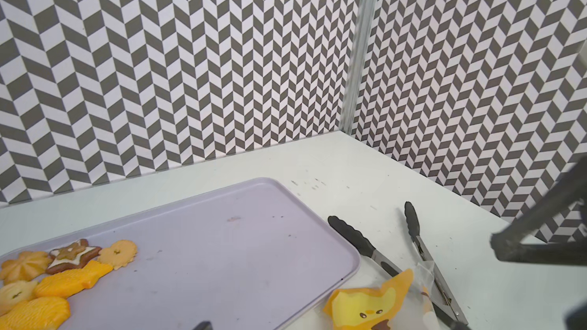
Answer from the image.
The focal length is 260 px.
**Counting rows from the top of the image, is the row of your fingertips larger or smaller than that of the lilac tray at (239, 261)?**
Larger.

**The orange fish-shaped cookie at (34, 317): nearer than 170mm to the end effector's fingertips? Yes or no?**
No.

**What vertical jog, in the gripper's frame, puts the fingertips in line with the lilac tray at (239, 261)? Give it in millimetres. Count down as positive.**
+175

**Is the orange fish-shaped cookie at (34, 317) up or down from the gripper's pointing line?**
down

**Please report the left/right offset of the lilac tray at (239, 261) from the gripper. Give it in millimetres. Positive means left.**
+106

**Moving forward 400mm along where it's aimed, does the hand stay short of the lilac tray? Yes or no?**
No.

